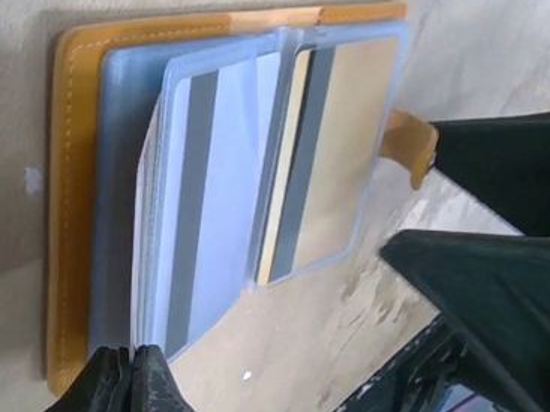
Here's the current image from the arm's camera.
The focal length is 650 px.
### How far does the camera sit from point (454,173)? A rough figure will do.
The depth is 291 mm.

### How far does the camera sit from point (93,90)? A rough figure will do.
The depth is 147 mm.

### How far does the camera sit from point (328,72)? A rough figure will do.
The depth is 212 mm.

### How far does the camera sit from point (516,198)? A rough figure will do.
The depth is 292 mm.

